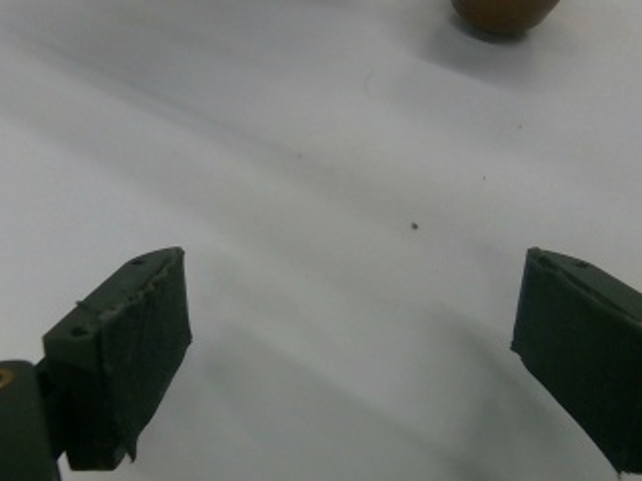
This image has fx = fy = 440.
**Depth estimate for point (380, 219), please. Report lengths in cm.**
about 13.3 centimeters

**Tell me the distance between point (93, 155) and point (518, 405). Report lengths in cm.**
about 14.5 centimeters

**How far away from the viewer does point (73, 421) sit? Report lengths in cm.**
about 6.3 centimeters

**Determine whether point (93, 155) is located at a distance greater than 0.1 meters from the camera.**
yes

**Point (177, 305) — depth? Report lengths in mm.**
about 86 millimeters

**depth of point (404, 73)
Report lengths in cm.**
about 16.4 centimeters

